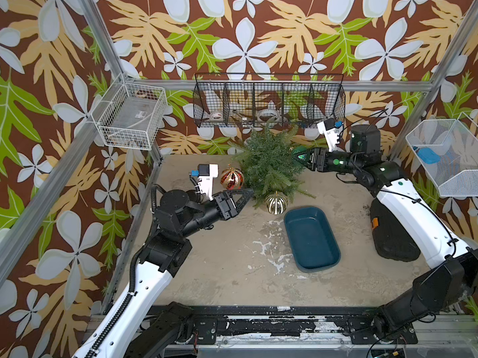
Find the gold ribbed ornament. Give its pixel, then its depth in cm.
(276, 204), 75.4 cm
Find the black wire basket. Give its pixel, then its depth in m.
(255, 99), 0.990 m
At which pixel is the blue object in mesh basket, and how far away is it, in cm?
(429, 155), 87.7 cm
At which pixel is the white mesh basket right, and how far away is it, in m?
(460, 162), 0.831 m
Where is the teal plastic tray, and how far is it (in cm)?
(314, 246), 92.1 cm
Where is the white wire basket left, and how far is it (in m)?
(128, 113), 0.876 m
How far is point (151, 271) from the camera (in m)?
0.477
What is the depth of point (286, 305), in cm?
82.2
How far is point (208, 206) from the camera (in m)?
0.575
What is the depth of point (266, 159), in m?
0.784
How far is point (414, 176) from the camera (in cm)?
111.1
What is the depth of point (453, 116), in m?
0.875
